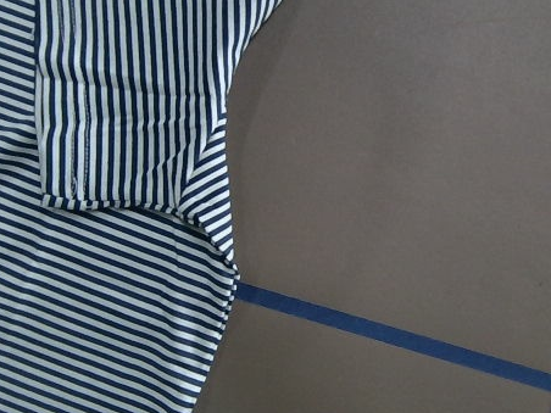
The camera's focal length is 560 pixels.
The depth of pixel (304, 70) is 0.32 m.
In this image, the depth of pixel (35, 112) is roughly 0.31 m.
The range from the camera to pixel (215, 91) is 0.31 m.
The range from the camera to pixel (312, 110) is 0.32 m.
